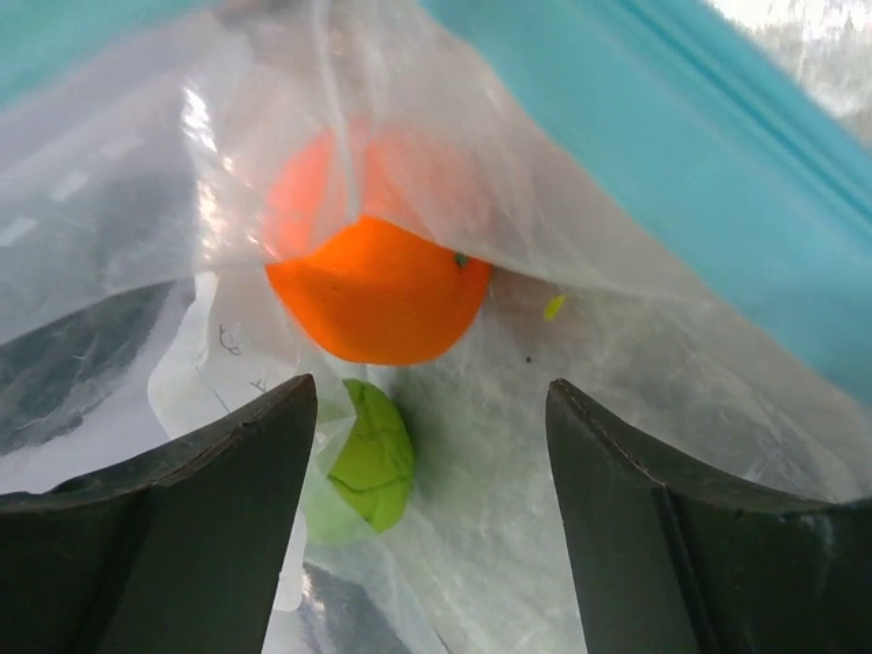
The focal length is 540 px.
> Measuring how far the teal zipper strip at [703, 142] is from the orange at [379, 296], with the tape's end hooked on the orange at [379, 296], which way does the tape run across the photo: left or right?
right
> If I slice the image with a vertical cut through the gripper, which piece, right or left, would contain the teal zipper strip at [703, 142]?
right
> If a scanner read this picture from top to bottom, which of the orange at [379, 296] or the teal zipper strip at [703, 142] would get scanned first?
the teal zipper strip
